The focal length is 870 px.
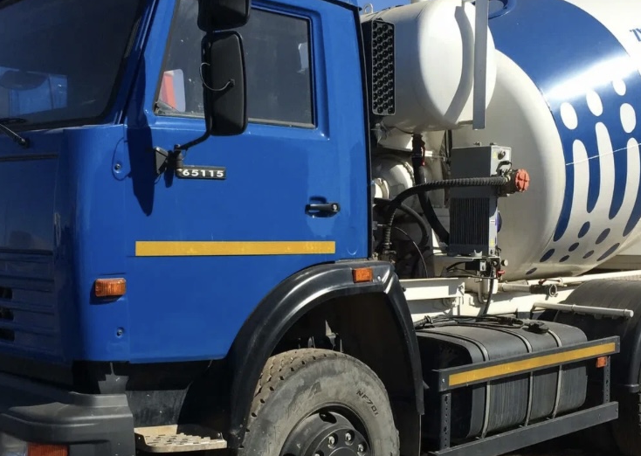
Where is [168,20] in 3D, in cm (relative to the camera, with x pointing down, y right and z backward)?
(-81, -60, -348)

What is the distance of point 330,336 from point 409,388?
1.54 ft

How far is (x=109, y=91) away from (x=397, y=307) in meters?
1.66

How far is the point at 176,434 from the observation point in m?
3.43

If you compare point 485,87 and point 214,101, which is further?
point 485,87

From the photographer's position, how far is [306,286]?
3.72 meters

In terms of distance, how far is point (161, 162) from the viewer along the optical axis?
3340 millimetres

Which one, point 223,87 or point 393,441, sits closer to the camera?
point 223,87

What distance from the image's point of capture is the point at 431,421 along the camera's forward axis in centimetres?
436

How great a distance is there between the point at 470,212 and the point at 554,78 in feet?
3.47

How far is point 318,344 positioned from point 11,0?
2132 mm

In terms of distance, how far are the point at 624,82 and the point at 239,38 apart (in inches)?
137

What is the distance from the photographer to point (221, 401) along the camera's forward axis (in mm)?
3483

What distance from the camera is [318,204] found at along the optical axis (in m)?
3.90

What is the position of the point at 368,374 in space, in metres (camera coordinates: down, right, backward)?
(0.68, 0.23, -4.04)

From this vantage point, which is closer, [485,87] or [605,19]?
[485,87]

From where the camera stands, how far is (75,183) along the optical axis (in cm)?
316

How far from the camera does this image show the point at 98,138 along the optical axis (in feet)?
10.5

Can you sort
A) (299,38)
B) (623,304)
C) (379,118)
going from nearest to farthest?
(299,38), (379,118), (623,304)

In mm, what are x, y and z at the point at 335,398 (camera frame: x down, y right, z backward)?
(762, 68, -3866)

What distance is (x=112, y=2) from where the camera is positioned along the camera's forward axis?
3.60m

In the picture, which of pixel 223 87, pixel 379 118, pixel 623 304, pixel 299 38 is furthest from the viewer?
pixel 623 304

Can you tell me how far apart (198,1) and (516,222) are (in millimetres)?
2712
